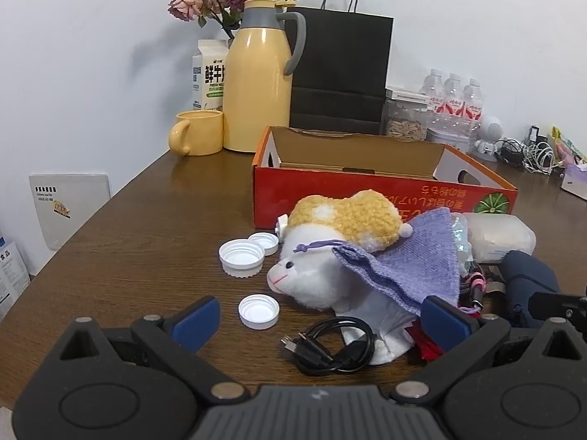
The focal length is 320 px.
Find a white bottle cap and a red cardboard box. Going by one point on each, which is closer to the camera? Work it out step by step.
White bottle cap: pixel (258, 311), depth ≈ 22.5 cm
Red cardboard box: pixel (352, 156), depth ≈ 54.2 cm
Comparison: 22.5 < 54.2
Closer: white bottle cap
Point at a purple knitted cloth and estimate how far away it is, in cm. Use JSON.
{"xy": [418, 267], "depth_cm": 25.7}
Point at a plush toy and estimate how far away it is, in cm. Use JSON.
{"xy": [307, 273], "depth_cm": 21.9}
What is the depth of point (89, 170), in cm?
83.6
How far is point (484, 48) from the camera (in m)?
0.740
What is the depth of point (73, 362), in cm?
5.4
